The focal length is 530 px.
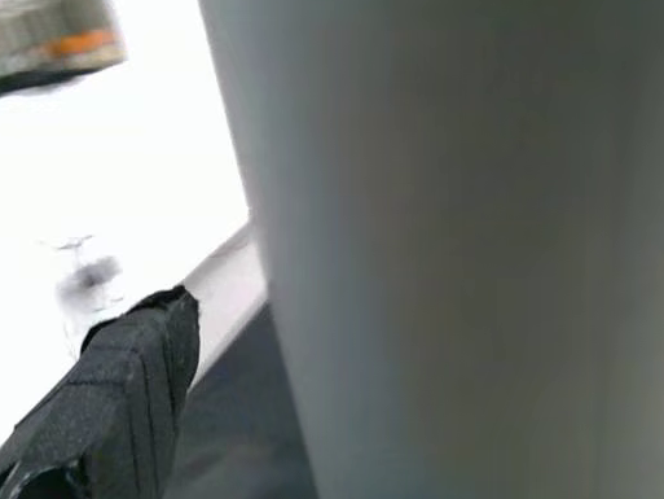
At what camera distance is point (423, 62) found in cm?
4.2

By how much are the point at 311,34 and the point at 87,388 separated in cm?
5.4

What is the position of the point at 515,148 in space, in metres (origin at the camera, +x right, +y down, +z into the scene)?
(0.015, -0.008, 0.043)

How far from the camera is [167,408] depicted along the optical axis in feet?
0.26

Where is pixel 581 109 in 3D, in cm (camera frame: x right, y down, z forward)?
(1.9, -1.1, 4.1)

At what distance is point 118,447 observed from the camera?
2.54 inches

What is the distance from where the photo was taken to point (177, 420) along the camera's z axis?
81mm

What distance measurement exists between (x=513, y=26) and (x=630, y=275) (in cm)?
2.4

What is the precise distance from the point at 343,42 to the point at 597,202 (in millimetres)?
25

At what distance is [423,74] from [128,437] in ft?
0.19

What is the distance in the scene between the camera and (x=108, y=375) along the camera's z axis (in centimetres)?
7.1

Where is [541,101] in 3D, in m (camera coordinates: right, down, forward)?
(0.016, -0.012, 0.041)

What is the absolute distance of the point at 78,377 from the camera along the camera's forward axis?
71 mm

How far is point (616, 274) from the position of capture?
0.156 feet

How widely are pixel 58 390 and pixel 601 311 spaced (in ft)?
0.22

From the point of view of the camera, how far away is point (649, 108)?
41mm

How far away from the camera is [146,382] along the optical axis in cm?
7.5
